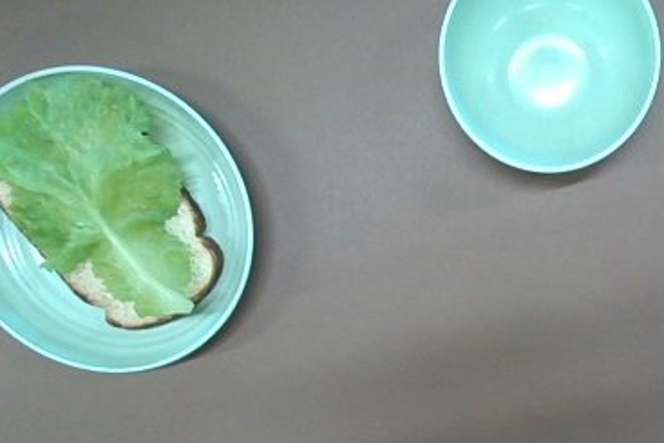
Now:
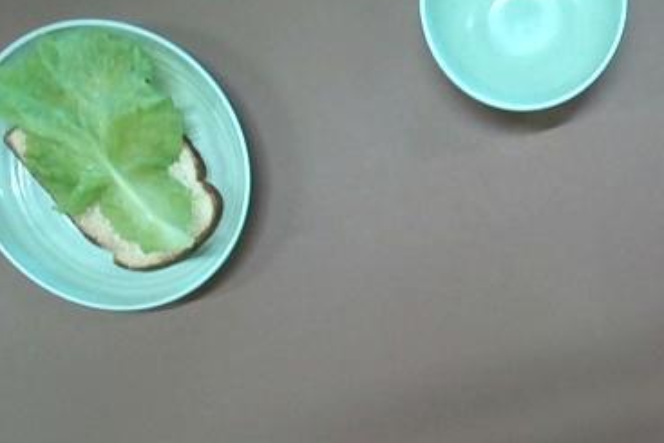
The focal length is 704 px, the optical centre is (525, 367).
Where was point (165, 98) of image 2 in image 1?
[162, 151]
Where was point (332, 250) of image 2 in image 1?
[339, 309]
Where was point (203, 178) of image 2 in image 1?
[202, 232]
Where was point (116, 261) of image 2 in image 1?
[109, 319]
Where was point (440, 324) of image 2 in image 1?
[453, 387]
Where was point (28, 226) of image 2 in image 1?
[13, 282]
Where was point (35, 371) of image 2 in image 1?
[21, 431]
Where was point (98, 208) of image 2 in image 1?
[89, 265]
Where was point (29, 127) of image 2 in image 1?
[15, 181]
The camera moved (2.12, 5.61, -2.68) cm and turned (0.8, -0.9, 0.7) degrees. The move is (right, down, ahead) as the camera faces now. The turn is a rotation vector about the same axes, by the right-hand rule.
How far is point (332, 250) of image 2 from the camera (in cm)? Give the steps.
Same point in image 1: (339, 309)
Lens distortion: small
Corrected for the turn = (339, 309) rotated by (-0.8, 0.9, -0.7) degrees = (350, 321)
Shift in y = 321 - 250 = 71 px
Pixels from centre = 321 - 367 = -46 px
Depth = (focal length × move down - pixels from centre × move ahead) / shift = (704 × 5.61 - (-46) × (-2.68)) / 71 = (3949.44 - 123.28) / 71 = 3826.16 / 71 = 53.9 cm
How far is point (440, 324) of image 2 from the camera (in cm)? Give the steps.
Same point in image 1: (453, 387)
Lens distortion: small
Corrected for the turn = (453, 387) rotated by (-0.8, 0.9, -0.7) degrees = (464, 398)
Shift in y = 398 - 324 = 74 px
Pixels from centre = 398 - 367 = 31 px
Depth = (focal length × move down - pixels from centre × move ahead) / shift = (704 × 5.61 - 31 × (-2.68)) / 74 = (3949.44 - (-83.08)) / 74 = 4032.52 / 74 = 54.5 cm
